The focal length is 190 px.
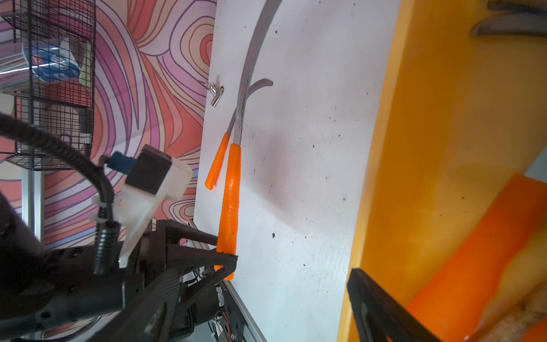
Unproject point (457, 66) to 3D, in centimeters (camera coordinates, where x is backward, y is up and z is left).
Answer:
(-13.4, 6.8, -13.6)

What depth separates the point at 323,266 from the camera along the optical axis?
227 millimetres

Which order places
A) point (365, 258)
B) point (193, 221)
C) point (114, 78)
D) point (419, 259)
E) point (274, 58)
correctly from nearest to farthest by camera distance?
1. point (365, 258)
2. point (419, 259)
3. point (274, 58)
4. point (114, 78)
5. point (193, 221)

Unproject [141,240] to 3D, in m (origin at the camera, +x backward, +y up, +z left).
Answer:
(-0.179, -0.061, 0.116)

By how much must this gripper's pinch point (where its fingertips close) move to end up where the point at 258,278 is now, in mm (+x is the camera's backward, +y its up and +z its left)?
(-235, -122, 12)

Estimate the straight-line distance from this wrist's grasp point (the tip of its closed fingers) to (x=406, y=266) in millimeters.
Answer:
123

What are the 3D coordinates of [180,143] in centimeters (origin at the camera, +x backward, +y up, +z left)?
(-61.2, 8.3, 27.0)

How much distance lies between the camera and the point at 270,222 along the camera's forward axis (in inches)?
12.26

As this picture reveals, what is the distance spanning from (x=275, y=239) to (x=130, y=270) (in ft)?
0.64

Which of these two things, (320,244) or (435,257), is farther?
(320,244)

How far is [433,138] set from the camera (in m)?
0.14

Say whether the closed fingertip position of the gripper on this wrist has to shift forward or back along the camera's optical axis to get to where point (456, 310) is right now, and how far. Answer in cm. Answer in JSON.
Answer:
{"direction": "forward", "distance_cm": 2.3}

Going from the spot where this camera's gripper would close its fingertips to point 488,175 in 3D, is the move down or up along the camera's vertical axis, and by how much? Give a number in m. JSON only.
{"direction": "up", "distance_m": 0.048}

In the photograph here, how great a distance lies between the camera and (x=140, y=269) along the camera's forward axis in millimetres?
156

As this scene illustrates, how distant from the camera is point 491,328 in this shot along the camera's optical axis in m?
0.11

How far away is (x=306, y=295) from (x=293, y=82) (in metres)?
0.28

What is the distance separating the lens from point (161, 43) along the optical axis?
0.54 meters

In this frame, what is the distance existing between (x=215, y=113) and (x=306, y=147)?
0.35m

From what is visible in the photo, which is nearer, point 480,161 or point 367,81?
point 480,161

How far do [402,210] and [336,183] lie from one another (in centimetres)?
8.5

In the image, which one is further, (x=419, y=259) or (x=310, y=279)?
(x=310, y=279)

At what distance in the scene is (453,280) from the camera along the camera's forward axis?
4.71 inches

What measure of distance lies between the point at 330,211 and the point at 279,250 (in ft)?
0.36

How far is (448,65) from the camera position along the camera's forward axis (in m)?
0.13

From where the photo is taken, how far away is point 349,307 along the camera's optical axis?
0.411 ft

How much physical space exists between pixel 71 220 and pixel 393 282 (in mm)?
704

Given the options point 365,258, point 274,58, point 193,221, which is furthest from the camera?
point 193,221
